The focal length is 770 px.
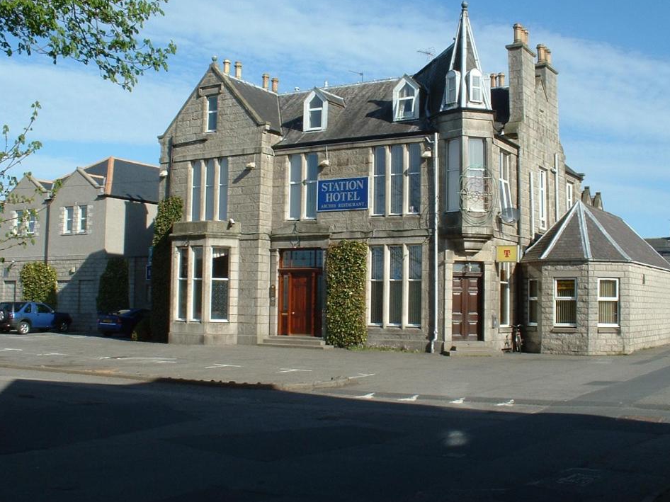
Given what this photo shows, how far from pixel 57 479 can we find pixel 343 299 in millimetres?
19131

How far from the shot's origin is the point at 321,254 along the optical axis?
2817 centimetres

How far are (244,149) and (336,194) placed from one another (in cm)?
410

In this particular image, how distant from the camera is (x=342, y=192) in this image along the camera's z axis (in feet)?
90.7

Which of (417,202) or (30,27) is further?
(417,202)

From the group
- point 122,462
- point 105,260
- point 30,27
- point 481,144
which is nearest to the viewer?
point 122,462

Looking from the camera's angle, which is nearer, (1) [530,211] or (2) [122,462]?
(2) [122,462]

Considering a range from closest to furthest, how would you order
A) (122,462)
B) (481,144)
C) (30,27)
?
(122,462), (30,27), (481,144)

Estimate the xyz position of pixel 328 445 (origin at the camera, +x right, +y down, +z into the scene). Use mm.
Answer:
(-86, 2500, 9965)

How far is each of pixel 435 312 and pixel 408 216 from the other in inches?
136

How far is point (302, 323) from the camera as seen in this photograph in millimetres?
28475

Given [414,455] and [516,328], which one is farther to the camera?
[516,328]

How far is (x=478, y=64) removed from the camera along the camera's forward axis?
25956 mm

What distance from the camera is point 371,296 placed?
27.1m

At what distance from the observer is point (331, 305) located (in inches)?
1065

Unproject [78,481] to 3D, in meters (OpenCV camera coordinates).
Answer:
(-2.61, 2.34, 7.93)

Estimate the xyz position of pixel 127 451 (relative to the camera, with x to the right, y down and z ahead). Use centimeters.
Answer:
(-254, 245, 953)

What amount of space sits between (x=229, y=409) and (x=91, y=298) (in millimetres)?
27650

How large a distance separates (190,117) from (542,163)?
14.0 meters

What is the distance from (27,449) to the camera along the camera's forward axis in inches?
380

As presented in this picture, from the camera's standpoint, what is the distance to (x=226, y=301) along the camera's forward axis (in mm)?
28806

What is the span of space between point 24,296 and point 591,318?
2904 centimetres

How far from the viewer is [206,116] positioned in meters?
30.4
